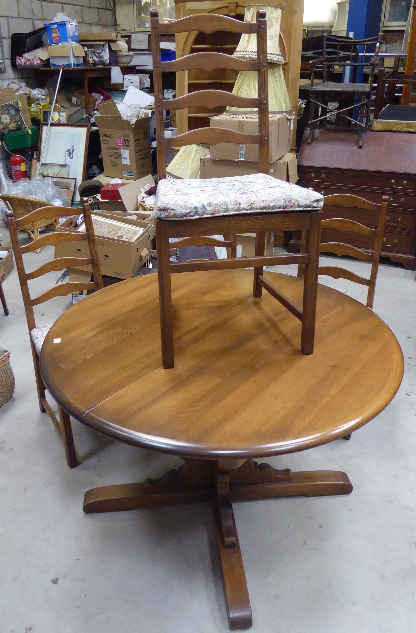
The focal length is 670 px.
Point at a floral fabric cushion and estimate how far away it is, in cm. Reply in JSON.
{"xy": [230, 196], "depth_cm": 181.3}
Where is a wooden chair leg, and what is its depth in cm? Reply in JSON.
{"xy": [164, 294], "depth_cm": 178.4}
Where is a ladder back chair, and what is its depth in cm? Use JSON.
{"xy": [227, 194], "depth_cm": 184.1}
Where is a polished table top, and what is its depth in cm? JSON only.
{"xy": [220, 368], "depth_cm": 182.9}
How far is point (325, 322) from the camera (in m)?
2.072
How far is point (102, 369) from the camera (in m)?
1.826
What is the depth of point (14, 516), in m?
2.250
